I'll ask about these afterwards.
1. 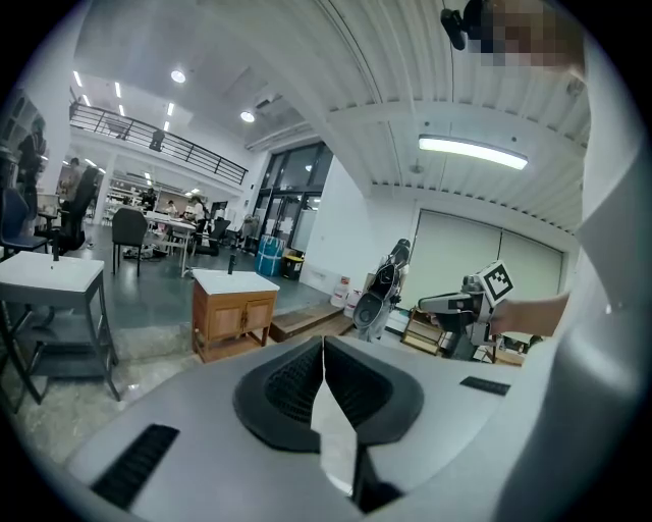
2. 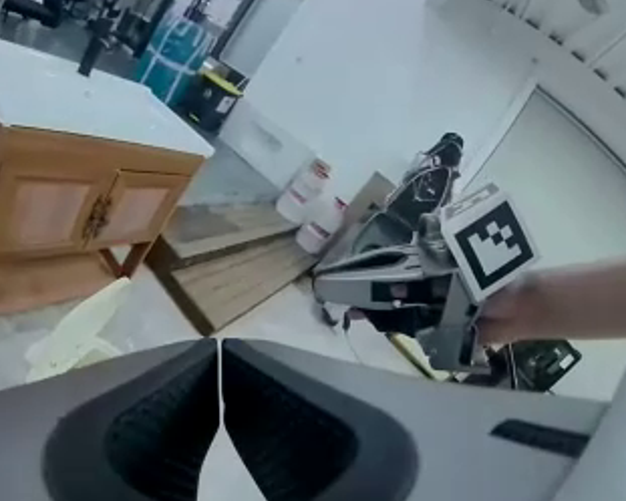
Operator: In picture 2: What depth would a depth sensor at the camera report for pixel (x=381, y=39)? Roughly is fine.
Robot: 261 cm.
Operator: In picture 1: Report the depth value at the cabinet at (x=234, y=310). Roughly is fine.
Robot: 98 cm.
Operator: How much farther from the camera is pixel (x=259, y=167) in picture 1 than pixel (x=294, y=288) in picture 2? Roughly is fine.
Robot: 346 cm.
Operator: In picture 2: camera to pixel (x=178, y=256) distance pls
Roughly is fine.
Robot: 129 cm.
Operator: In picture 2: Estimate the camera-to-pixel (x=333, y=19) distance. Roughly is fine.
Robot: 267 cm.
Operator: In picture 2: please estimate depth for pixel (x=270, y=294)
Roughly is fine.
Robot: 182 cm.
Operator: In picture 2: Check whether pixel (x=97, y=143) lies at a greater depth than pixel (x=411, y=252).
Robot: Yes.
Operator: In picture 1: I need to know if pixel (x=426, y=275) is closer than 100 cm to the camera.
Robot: No.
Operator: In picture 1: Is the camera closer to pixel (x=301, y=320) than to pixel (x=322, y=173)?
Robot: Yes.
